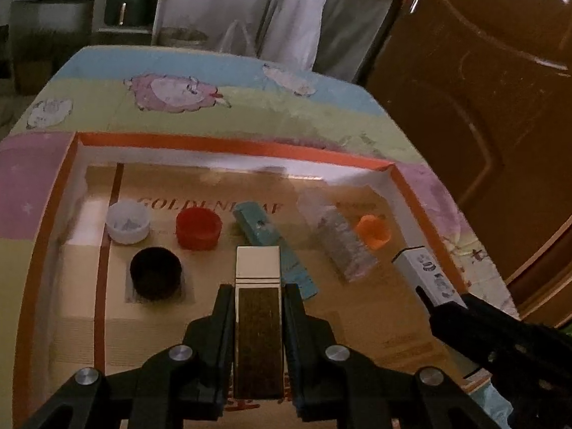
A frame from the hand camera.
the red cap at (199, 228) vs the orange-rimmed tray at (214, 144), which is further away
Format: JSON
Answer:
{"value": "orange-rimmed tray"}
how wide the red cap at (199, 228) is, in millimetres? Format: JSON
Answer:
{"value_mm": 30}
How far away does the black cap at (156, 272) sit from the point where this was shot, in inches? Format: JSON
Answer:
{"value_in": 6.6}
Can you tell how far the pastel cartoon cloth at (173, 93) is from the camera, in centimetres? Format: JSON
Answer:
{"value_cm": 34.3}
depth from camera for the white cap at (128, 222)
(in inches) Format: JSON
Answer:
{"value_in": 7.4}
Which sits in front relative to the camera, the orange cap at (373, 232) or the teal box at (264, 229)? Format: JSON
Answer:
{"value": "teal box"}
